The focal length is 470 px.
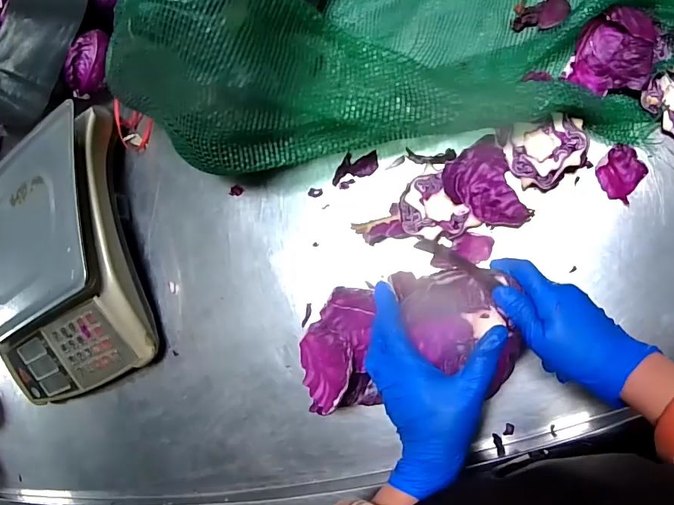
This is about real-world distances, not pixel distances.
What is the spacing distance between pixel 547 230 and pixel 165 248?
1.484 ft

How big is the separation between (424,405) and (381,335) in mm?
68

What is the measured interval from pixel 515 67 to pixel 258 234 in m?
0.333

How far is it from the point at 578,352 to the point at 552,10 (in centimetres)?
38.4

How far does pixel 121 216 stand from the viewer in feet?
1.842

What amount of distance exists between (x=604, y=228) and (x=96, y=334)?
0.597m

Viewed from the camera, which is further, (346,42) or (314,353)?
(314,353)

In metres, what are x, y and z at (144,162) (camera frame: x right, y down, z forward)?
(-0.265, -0.116, 0.582)

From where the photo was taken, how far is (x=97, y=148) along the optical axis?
0.532 metres

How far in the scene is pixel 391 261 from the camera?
487mm

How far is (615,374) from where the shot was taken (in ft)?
0.982

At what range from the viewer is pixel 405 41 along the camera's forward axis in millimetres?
447

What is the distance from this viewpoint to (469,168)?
1.462 ft

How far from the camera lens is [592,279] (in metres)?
0.421

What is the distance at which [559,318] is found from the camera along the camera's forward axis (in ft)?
1.066

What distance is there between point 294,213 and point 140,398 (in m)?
0.324

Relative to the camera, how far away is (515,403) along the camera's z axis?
17.60 inches

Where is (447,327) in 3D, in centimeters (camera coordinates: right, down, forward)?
(8.5, 5.8, 35.3)

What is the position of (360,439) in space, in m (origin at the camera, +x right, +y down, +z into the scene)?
(0.017, 0.198, 0.473)
